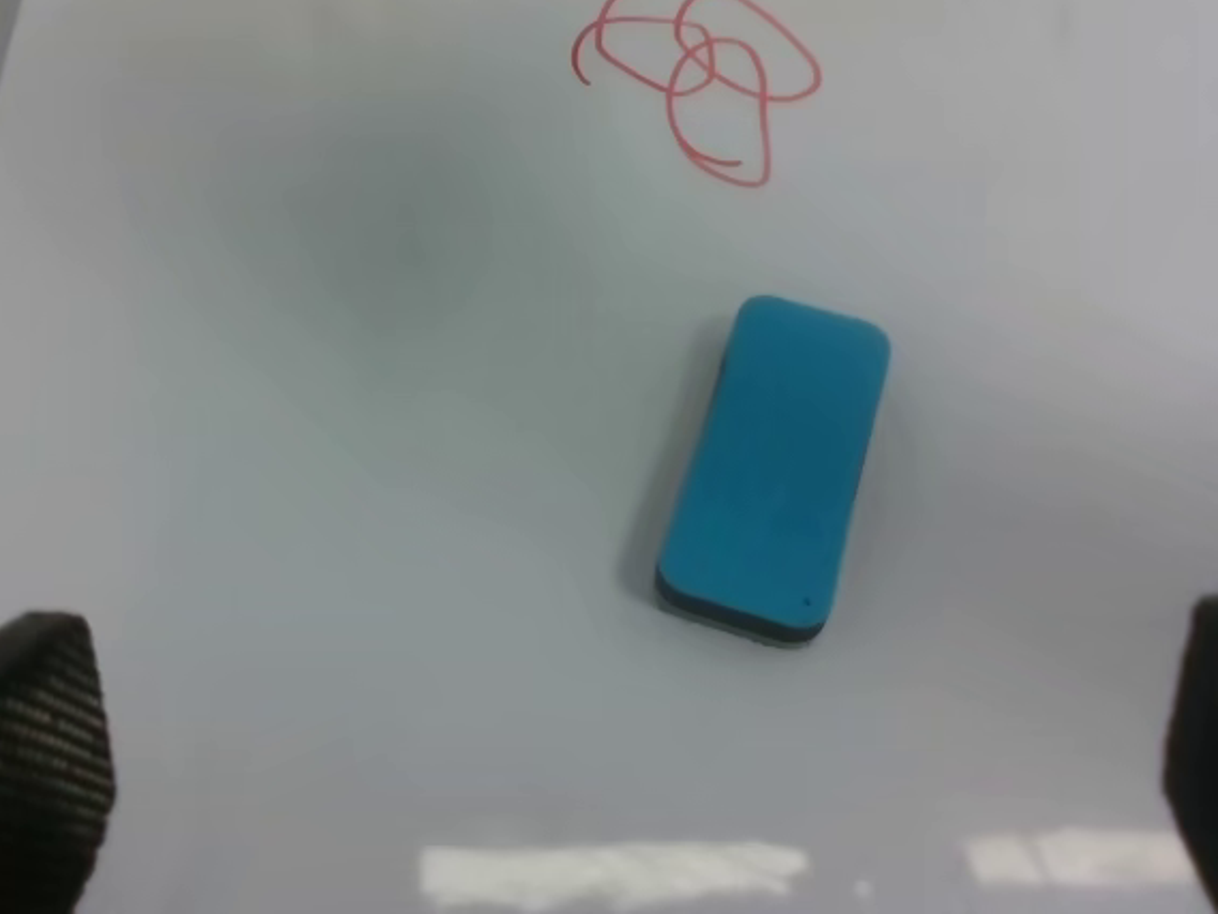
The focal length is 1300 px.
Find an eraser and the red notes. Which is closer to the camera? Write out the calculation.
Eraser: at (773, 467), depth ~ 39.9 cm
Red notes: at (703, 67), depth ~ 48.5 cm
Depths: 39.9 < 48.5
Closer: eraser
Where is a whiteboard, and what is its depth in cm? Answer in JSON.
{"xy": [279, 424], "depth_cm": 41.3}
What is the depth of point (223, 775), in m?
0.362
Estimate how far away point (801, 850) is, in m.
0.359
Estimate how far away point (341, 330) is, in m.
0.430
